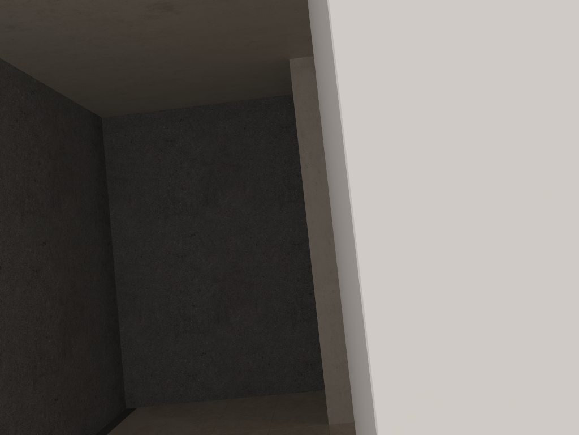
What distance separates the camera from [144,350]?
4246mm

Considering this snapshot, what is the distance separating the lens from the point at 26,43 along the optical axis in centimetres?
284

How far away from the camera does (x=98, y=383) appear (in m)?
3.78

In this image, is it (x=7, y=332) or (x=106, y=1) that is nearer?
(x=106, y=1)

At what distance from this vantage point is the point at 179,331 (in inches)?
167

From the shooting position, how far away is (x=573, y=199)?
43cm

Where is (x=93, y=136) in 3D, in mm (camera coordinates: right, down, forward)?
(-1631, -669, 4162)

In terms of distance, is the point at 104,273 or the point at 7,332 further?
the point at 104,273

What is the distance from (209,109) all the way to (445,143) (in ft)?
13.4

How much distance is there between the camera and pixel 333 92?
498 mm

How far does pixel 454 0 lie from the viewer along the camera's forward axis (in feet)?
1.45

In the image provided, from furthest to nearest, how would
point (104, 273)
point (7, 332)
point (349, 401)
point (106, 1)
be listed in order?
point (104, 273) → point (349, 401) → point (7, 332) → point (106, 1)

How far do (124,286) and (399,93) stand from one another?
419 cm

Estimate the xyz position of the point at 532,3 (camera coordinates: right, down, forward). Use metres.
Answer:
(0.21, -0.19, 0.44)

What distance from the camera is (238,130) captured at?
14.1 feet

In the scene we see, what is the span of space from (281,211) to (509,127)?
12.5 feet

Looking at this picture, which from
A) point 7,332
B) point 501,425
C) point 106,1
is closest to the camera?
point 501,425

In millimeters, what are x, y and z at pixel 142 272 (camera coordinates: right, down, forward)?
(-1254, 466, 4284)

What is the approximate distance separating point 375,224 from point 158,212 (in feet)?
13.3

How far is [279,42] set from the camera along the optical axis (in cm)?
319

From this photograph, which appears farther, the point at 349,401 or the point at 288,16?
the point at 349,401

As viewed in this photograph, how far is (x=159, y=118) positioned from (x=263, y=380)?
240 centimetres

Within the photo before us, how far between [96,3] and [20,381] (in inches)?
82.7
